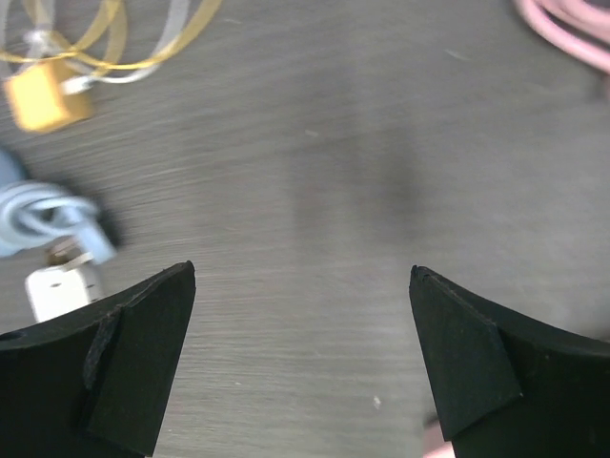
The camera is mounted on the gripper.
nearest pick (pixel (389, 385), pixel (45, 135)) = pixel (389, 385)
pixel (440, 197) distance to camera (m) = 0.23
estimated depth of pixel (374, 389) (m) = 0.26
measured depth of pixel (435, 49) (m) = 0.21
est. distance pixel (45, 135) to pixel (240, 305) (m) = 0.22
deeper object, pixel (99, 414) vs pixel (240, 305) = pixel (240, 305)
